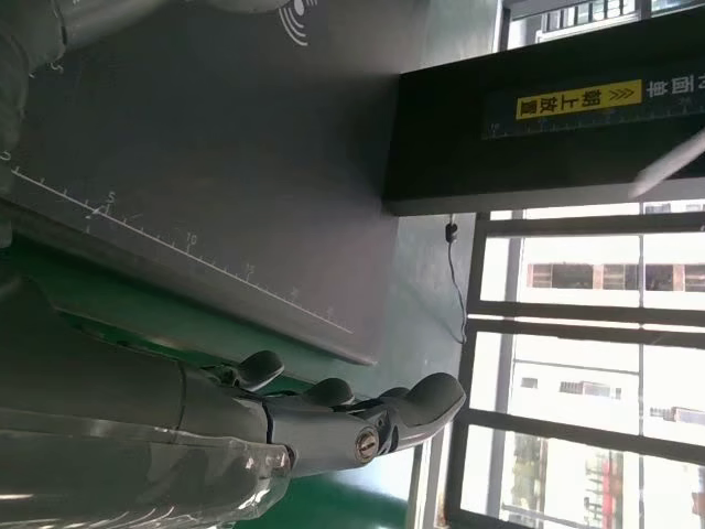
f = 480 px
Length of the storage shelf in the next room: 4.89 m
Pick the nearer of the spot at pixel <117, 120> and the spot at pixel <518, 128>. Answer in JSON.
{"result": "spot at pixel <117, 120>"}
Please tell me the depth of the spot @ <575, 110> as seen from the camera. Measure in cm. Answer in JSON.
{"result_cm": 34.2}
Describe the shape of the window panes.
The window panes are rectangular.
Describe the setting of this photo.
It is an indoor space beside large windows that look out onto another building.
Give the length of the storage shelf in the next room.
The storage shelf in the next room is 4.89 m long.
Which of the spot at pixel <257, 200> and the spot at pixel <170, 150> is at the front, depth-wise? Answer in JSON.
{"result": "spot at pixel <170, 150>"}
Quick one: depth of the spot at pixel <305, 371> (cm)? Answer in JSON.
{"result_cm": 33.9}
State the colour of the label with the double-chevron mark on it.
Yellow with black markings
